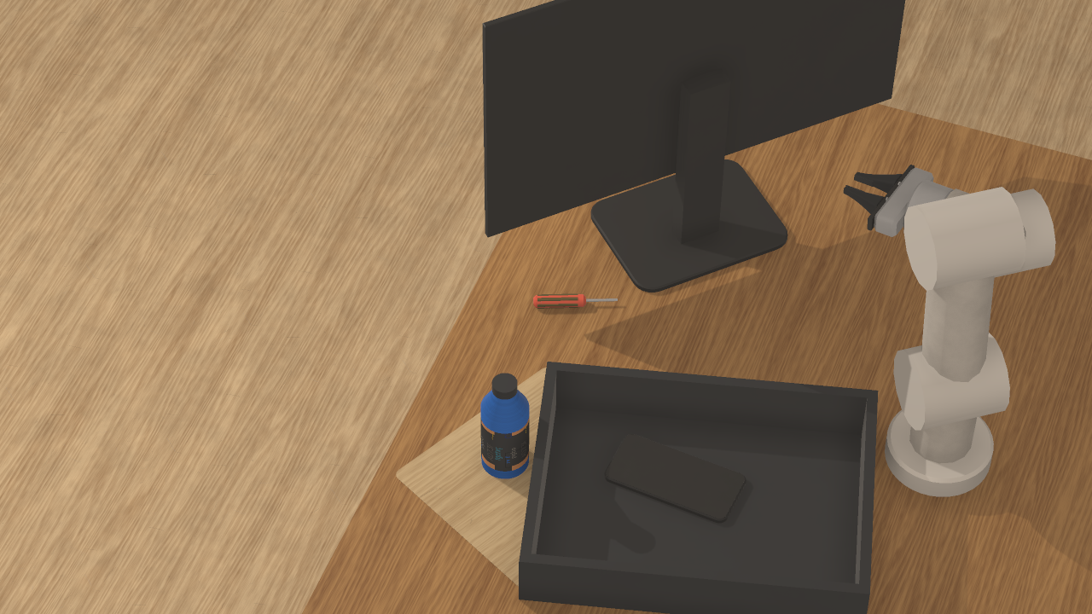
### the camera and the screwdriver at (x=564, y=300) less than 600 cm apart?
yes

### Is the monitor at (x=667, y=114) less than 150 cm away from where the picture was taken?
no

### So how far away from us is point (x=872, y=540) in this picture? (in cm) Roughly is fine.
331 cm

